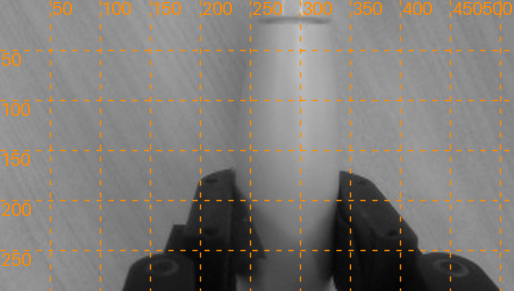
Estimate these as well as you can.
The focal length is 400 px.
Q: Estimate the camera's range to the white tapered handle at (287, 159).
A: 0.082 m
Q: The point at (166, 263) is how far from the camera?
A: 0.069 m
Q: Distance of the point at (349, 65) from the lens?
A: 0.131 m
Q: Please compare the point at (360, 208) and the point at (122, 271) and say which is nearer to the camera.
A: The point at (360, 208)
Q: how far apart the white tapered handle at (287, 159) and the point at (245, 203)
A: 0.014 m
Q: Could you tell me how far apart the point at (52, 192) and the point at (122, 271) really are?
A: 0.034 m
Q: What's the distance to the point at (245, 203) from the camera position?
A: 0.088 m
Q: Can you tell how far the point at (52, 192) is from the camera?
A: 0.126 m
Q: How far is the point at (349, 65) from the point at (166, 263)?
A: 0.090 m
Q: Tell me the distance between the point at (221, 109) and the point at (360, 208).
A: 0.062 m
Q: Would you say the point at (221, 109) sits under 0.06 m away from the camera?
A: No
